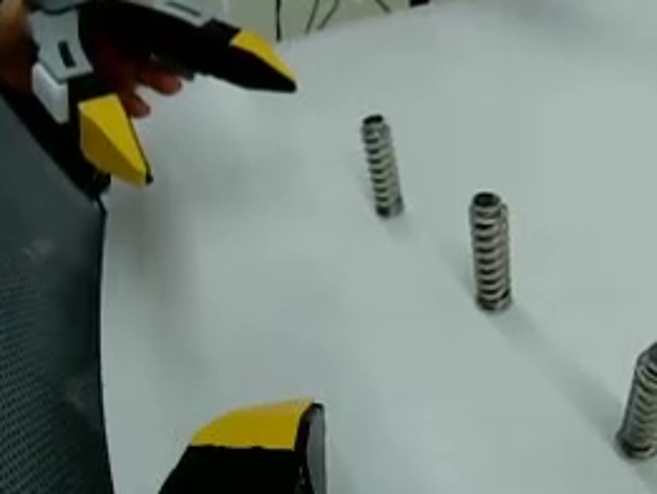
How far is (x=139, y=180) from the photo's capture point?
0.710 ft

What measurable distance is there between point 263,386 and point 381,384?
0.053 metres

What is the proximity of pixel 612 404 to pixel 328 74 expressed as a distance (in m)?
0.398

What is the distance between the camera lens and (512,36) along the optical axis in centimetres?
48.7

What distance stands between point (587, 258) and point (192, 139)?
0.330 m

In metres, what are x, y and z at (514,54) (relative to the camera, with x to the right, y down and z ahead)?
(0.167, -0.181, 0.452)

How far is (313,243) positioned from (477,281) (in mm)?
104

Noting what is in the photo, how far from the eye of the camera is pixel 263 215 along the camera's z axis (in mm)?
332

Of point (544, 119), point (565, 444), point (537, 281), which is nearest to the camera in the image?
point (565, 444)

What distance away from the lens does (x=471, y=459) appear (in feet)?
0.592

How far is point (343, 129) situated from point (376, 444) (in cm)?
25.8

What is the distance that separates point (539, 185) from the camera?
29.2 cm

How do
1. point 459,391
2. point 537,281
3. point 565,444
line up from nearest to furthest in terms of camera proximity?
point 565,444 < point 459,391 < point 537,281

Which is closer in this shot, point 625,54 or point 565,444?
point 565,444

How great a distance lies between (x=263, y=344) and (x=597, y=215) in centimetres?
18.7

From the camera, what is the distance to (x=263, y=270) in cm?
29.2

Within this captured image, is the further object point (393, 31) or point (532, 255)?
point (393, 31)

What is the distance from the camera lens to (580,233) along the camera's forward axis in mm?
254

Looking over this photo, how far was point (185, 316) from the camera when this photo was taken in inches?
10.98

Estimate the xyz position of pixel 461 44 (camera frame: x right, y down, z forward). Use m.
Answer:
(0.125, -0.202, 0.492)

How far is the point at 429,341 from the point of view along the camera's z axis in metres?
0.228

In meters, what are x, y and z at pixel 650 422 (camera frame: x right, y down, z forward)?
(0.098, 0.061, 0.144)
